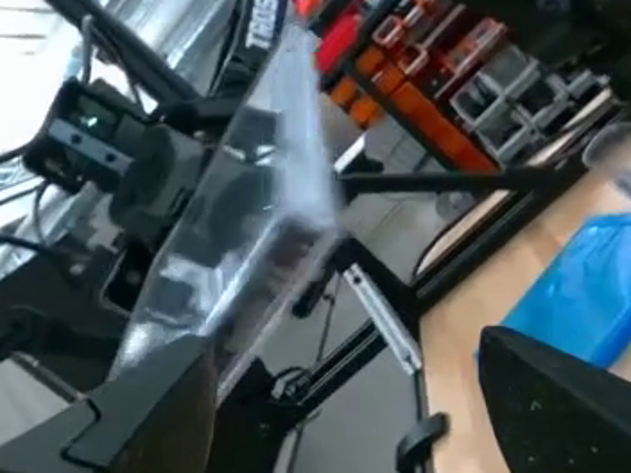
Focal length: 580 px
Query: Estimate depth: the surface at (612,378). Reply in plain English.
Result: Looking through the camera, the surface at (612,378) is about 0.082 m away.
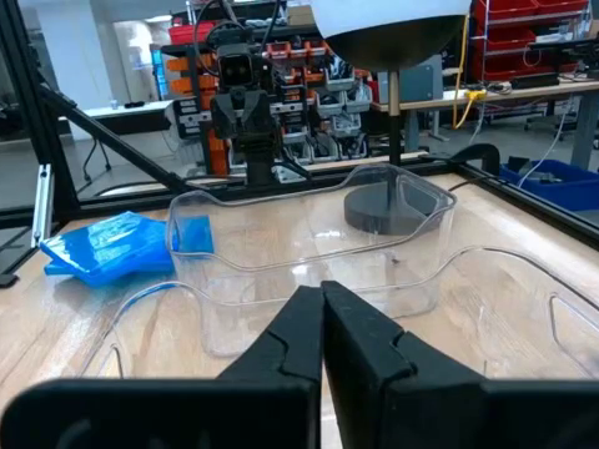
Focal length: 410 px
Query: Estimate depth: the surface at (365,19). Reply in plain English.
Result: Looking through the camera, the surface at (365,19) is about 0.463 m away.
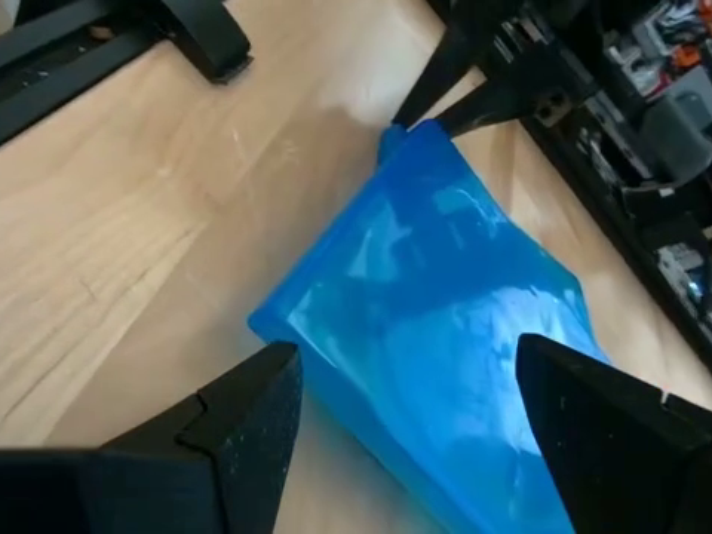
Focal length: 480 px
Query: Estimate depth: the surface at (623,505). Reply in plain English.
Result: Looking through the camera, the surface at (623,505) is about 0.069 m away.
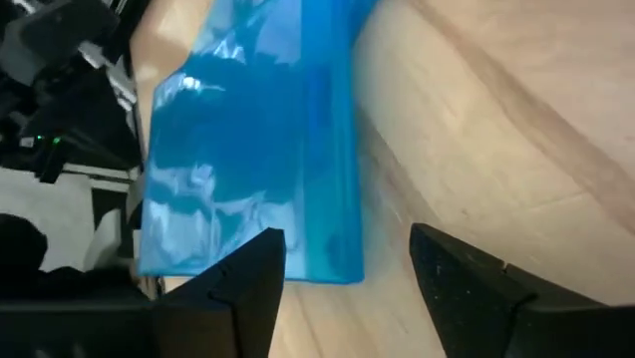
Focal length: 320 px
Query: Estimate depth: the surface at (357,246). Reply in plain English.
Result: Looking through the camera, the surface at (357,246) is about 0.123 m away.
